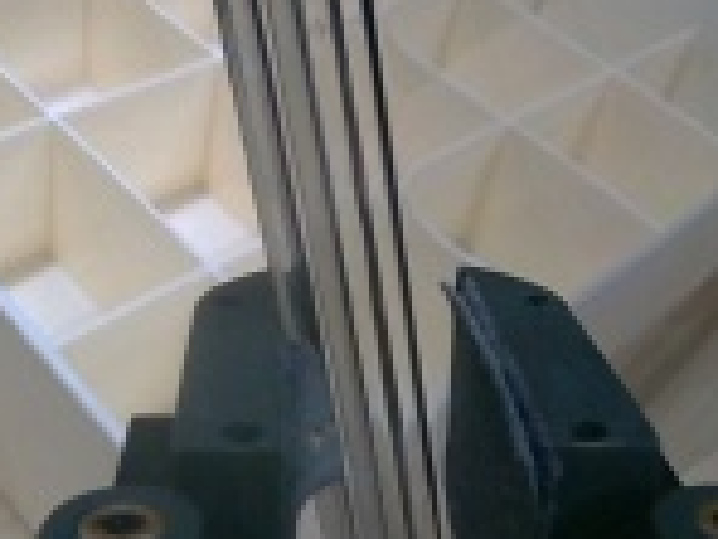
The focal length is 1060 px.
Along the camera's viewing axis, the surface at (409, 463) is 9.2 centimeters out.
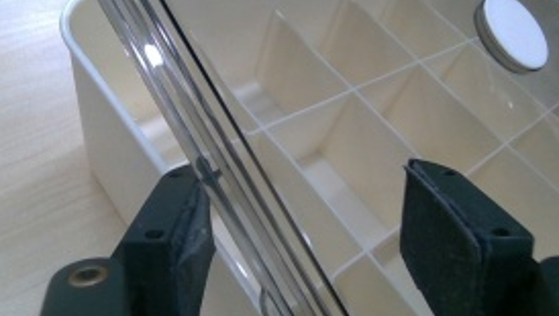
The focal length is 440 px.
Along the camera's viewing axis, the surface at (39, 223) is 17.9 centimeters out.
